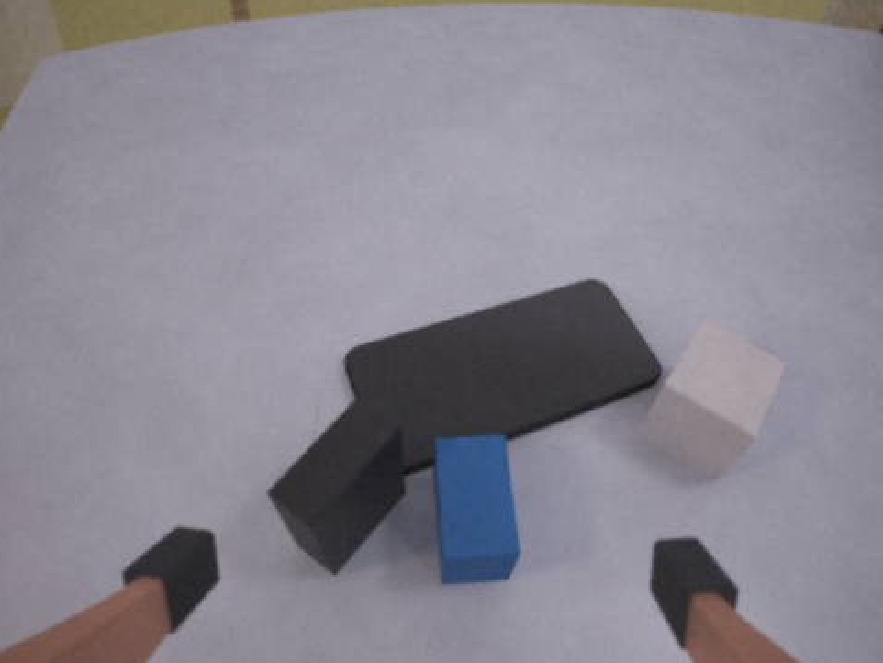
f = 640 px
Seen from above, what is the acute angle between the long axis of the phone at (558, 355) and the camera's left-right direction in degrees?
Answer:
roughly 21°
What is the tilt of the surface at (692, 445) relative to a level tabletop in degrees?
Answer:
roughly 90°
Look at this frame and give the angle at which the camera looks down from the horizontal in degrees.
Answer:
roughly 53°
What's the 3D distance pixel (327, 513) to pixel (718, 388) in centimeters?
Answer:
roughly 18 cm
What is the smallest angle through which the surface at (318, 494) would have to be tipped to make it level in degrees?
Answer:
roughly 0°
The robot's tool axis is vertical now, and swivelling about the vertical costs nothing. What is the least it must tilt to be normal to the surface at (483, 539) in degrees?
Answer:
roughly 0°
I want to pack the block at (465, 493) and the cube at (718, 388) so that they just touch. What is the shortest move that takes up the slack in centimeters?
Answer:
roughly 8 cm
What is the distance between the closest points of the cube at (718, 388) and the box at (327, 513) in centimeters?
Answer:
roughly 12 cm
